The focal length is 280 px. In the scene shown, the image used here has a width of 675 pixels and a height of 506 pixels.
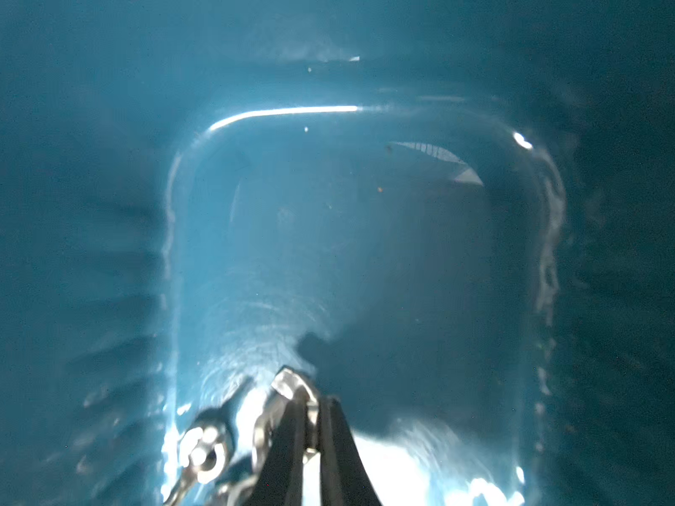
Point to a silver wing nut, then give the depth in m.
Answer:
(289, 384), 0.106 m

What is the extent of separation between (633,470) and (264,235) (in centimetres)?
11.5

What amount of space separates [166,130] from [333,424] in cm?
11.0

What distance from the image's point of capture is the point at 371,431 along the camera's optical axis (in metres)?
0.105

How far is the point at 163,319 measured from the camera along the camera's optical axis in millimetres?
108

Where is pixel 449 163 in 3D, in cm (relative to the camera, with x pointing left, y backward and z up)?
(-3.7, -10.0, 2.8)

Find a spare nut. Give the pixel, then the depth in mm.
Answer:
(203, 448), 105 mm

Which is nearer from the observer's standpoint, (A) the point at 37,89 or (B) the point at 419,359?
(A) the point at 37,89

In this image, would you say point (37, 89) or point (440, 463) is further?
point (440, 463)

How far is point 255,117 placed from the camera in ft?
0.343

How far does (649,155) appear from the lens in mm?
70

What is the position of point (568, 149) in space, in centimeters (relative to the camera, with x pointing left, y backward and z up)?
(-6.8, -9.1, 2.9)

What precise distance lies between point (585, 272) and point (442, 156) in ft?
0.167

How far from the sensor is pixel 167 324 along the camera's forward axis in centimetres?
10.9

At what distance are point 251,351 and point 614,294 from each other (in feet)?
0.360

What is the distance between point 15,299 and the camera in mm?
66

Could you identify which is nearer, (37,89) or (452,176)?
(37,89)

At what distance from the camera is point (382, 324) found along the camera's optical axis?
0.104 m

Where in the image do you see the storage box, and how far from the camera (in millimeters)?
(42,220), 70 millimeters

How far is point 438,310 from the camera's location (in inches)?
4.02
